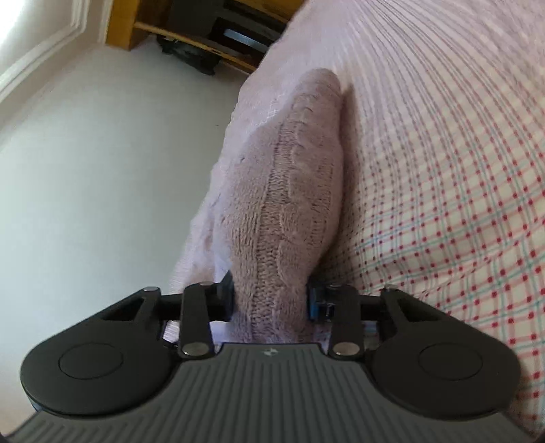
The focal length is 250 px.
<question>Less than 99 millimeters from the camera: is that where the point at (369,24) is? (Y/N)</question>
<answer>N</answer>
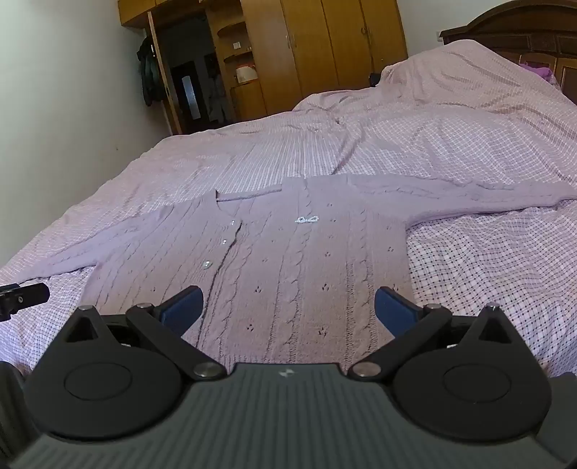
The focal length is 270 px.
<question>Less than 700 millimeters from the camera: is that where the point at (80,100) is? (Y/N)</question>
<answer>N</answer>
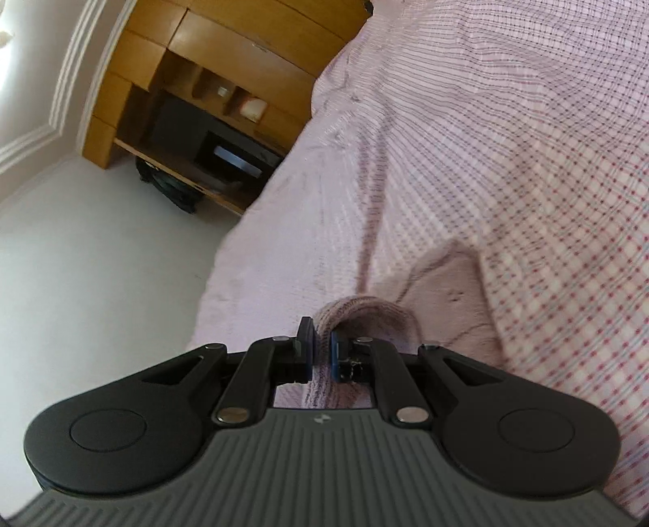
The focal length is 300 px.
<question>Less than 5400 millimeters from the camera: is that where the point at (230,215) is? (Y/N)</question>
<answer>Y</answer>
